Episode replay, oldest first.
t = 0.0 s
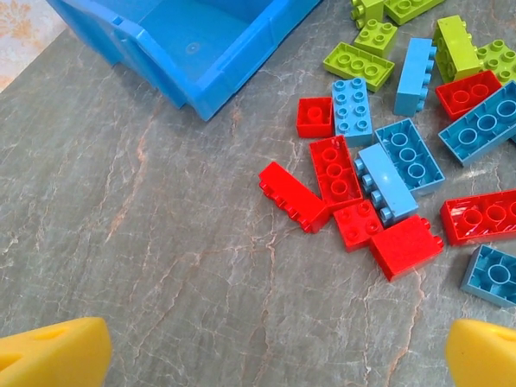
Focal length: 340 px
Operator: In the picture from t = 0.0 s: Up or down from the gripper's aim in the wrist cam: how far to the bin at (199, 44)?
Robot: up 0.072 meters
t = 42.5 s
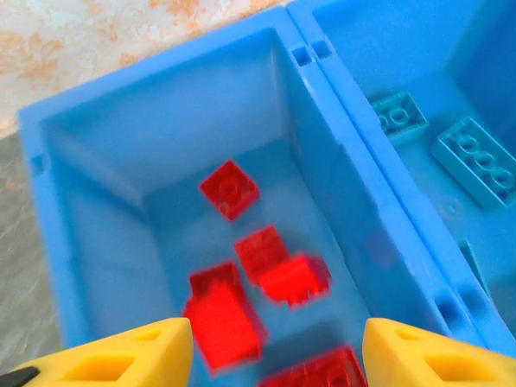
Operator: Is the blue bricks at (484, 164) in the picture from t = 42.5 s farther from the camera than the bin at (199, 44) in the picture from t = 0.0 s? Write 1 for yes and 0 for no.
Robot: 0
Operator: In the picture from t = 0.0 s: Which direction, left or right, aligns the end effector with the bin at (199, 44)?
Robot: left
